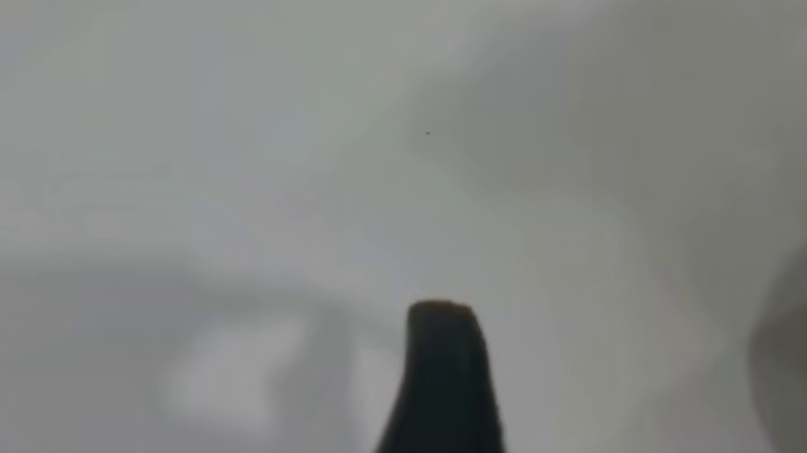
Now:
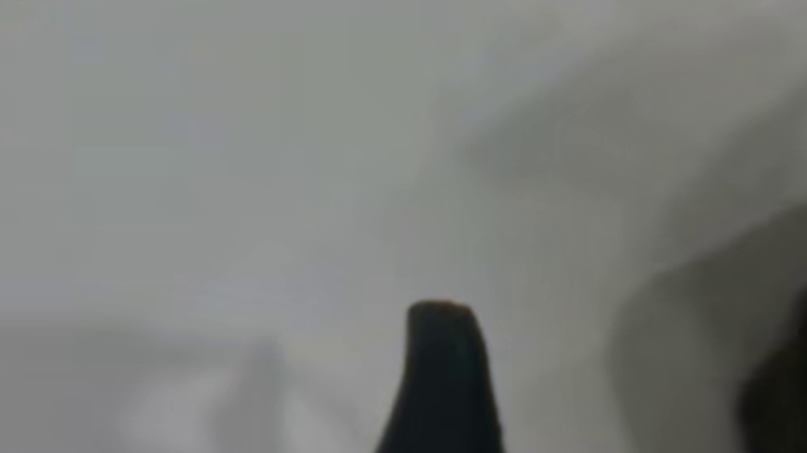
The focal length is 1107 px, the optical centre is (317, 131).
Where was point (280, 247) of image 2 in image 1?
[348, 211]
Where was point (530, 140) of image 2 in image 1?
[634, 82]
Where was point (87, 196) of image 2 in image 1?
[124, 155]
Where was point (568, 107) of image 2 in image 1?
[678, 44]
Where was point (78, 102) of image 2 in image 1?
[110, 44]
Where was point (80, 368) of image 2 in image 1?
[121, 355]
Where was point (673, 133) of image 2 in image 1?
[799, 72]
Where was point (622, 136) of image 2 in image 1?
[741, 77]
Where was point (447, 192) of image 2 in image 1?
[539, 145]
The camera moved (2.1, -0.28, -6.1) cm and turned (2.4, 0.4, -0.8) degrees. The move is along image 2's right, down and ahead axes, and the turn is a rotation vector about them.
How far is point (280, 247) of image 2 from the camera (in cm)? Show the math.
In image 1: (348, 211)
Lens distortion: small
Without the rotation = (348, 211) rotated by (-2.4, -0.4, 0.8) degrees = (339, 258)
Shift in x = 339 - 280 = 59 px
Pixels from centre = 339 - 317 = 22 px
Depth = (focal length * move right - pixels from centre * move ahead) / shift = (1107 * 2.1 - 22 * (-6.1)) / 59 = (2324.7 - (-134.2)) / 59 = 2458.9 / 59 = 41.7 cm
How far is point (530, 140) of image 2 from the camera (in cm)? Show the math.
In image 1: (634, 82)
Lens distortion: small
Without the rotation = (634, 82) rotated by (-2.4, -0.4, 0.8) degrees = (626, 133)
Shift in x = 626 - 530 = 96 px
Pixels from centre = 626 - 317 = 309 px
Depth = (focal length * move right - pixels from centre * move ahead) / shift = (1107 * 2.1 - 309 * (-6.1)) / 96 = (2324.7 - (-1884.9)) / 96 = 4209.6 / 96 = 43.9 cm
